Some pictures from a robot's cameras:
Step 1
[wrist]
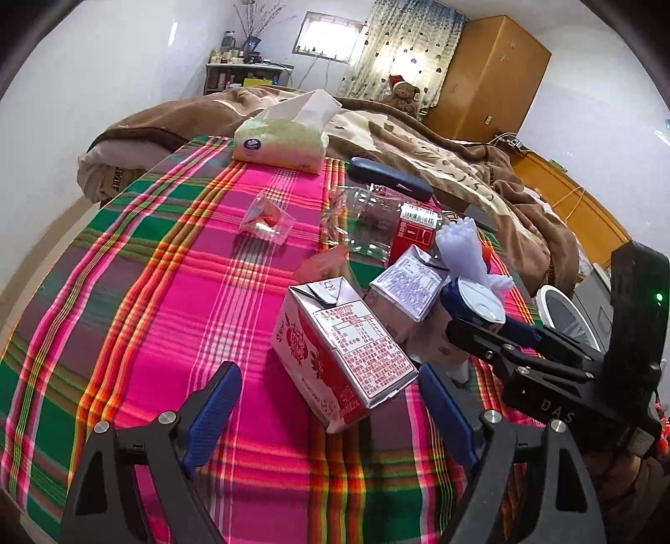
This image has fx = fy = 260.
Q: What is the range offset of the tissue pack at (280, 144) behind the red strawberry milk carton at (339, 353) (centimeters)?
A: 20.2 cm
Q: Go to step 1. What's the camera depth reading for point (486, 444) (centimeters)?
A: 6.1 cm
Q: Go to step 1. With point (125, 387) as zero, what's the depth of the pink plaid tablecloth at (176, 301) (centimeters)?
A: 5.0 cm
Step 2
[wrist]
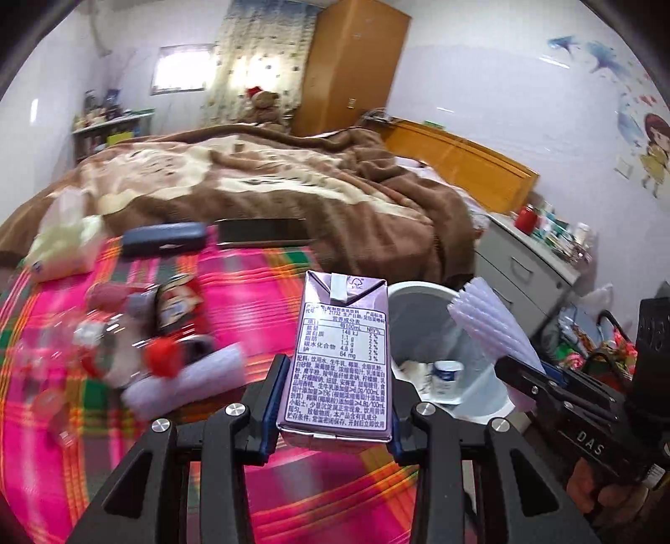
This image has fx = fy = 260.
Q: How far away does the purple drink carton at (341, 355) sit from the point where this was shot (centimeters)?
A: 9.2 cm
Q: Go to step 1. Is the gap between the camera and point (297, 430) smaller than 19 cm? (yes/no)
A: yes
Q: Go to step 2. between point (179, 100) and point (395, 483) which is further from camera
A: point (179, 100)
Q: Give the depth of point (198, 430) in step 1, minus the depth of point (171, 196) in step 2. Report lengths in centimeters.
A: -42.0 cm
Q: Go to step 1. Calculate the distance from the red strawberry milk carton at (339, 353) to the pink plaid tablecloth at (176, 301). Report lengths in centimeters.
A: 12.4 cm
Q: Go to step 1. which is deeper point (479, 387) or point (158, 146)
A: point (158, 146)
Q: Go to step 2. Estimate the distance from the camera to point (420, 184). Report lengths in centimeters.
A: 90.3 cm
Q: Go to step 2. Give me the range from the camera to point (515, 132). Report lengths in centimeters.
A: 87.5 cm
